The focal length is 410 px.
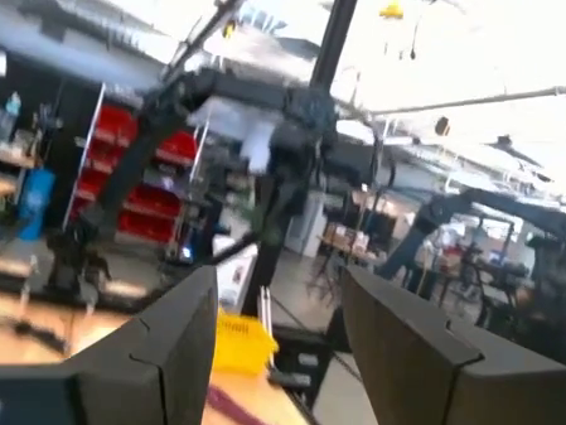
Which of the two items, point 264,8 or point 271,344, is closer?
point 271,344

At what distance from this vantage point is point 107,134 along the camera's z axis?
4.265 meters

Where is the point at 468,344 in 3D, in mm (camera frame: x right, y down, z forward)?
(29, 21, 67)

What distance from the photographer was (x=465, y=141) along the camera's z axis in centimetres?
466.7

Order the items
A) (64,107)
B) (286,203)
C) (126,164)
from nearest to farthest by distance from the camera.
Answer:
(286,203) < (126,164) < (64,107)

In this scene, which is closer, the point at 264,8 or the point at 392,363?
the point at 392,363

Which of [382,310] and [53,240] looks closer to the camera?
[382,310]

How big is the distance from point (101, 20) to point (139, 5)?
0.584 meters

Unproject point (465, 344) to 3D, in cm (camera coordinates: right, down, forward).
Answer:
(2.9, 2.1, 6.7)

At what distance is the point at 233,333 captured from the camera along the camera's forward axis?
0.729m

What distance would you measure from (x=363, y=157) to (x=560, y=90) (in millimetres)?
3844

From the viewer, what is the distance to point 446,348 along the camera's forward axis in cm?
6.6

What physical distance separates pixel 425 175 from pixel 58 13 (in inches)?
173.04

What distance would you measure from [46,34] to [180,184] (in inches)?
86.02

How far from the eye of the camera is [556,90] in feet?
12.012

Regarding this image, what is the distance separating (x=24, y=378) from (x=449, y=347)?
0.059 metres

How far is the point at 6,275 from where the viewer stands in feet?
2.272

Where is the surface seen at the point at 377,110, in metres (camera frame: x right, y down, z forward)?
(1.042, -1.141, 4.687)

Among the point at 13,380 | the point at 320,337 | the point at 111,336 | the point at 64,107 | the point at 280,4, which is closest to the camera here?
the point at 13,380

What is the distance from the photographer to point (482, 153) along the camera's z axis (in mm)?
4660

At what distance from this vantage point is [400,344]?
77 millimetres

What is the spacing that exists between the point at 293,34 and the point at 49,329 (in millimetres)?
4022

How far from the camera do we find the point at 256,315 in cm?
84.6
